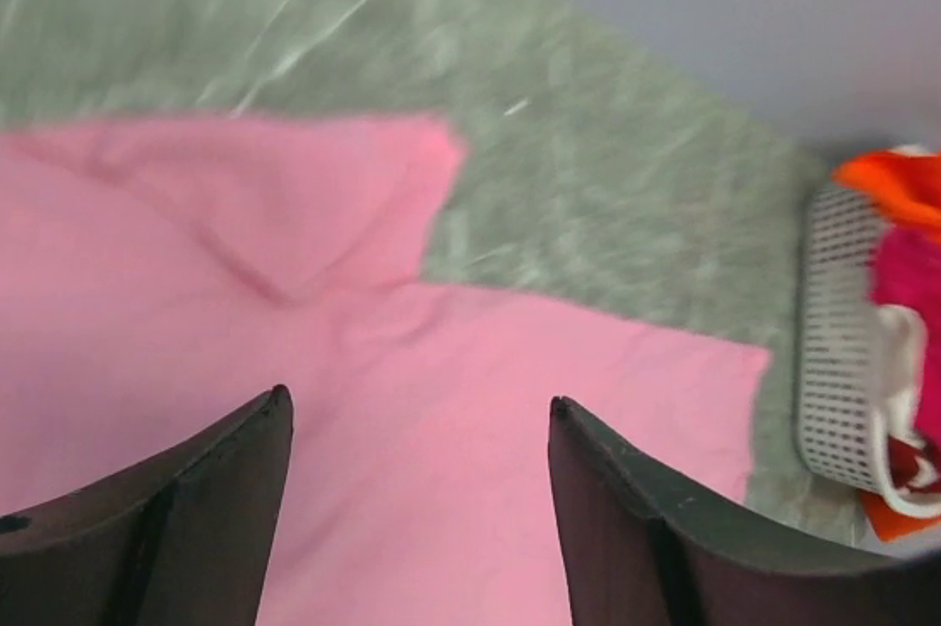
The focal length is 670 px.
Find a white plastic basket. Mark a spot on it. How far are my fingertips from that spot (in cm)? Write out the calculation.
Where the fingertips would meet: pixel (418, 408), depth ≈ 14.9 cm
White plastic basket: pixel (839, 426), depth ≈ 61.2 cm
Ahead = object depth - fingertip depth = 61.2 - 14.9 = 46.3 cm
Right of the fingertips ≈ 37.2 cm
Down from the fingertips ≈ 7.2 cm
Straight-line distance = sqrt(ahead^2 + right^2 + down^2) = sqrt(46.3^2 + 37.2^2 + 7.2^2) = 59.8 cm
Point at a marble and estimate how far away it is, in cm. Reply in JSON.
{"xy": [623, 193], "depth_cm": 50.1}
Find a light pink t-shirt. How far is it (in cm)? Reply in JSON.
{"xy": [116, 278], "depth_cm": 28.4}
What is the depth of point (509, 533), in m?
0.417
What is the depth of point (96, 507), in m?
0.082
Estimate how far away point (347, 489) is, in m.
0.348
